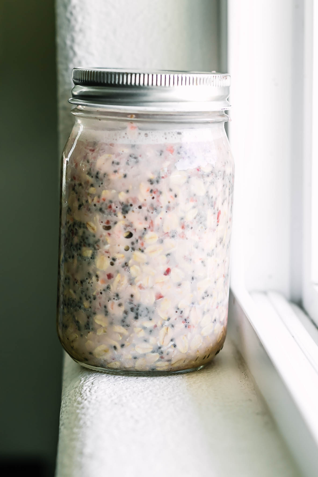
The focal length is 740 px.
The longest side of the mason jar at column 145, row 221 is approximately 0.137 meters.
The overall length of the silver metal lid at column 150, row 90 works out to 0.069 meters.
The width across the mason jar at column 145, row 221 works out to 0.076 meters.
